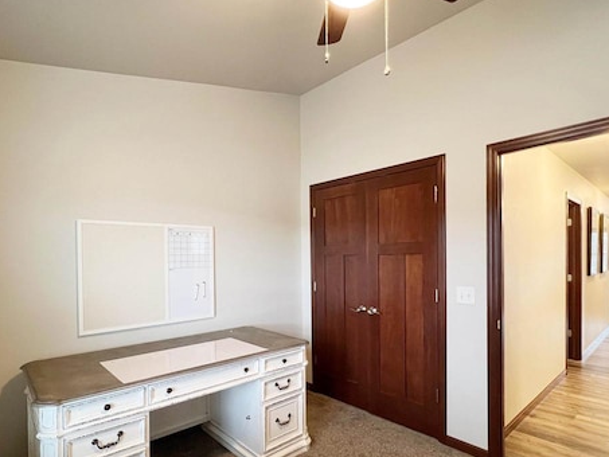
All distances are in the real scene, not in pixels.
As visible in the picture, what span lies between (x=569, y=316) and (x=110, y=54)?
558 cm

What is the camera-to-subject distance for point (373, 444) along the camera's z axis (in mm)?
2400

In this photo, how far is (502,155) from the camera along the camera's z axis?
239cm

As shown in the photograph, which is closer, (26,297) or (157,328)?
(26,297)

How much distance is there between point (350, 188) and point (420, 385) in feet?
5.53

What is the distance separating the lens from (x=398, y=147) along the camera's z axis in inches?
112

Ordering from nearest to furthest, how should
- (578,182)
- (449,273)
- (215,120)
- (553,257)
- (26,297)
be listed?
(26,297) < (449,273) < (215,120) < (553,257) < (578,182)

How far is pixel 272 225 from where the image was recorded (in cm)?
332

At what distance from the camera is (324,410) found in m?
2.93

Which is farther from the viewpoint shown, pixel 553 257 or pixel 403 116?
pixel 553 257

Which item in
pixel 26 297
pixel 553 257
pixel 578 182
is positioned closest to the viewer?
pixel 26 297

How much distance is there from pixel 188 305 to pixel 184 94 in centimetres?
168

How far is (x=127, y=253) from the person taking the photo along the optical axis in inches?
95.1

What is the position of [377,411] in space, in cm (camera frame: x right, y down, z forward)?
(60, 155, 285)

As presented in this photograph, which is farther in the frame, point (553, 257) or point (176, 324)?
point (553, 257)

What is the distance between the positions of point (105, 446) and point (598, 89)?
305 cm

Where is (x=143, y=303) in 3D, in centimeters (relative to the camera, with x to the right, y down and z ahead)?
(-120, 56, 245)

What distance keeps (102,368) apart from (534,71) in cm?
299

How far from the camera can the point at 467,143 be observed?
2490mm

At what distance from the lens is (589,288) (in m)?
5.09

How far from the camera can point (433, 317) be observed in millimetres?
2562

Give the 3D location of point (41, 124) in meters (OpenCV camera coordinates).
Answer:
(-1.70, -0.66, 2.19)

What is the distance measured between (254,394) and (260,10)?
235 cm
